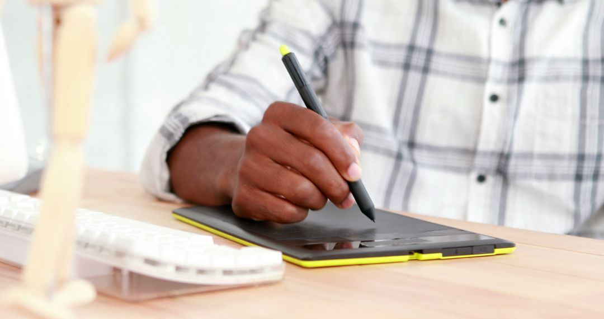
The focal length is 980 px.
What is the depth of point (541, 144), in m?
1.212
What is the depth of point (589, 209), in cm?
120.7
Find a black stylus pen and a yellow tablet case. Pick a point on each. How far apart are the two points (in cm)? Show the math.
Black stylus pen: pixel (319, 110), depth ~ 81.9 cm
Yellow tablet case: pixel (347, 230), depth ~ 75.8 cm
Offset in the image plane ~ 9.8 cm
Depth offset = 81.9 - 75.8 = 6.1 cm
Total distance = sqrt(offset in the image plane**2 + depth offset**2) = sqrt(9.8**2 + 6.1**2) = 11.5 cm
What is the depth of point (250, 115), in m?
1.127
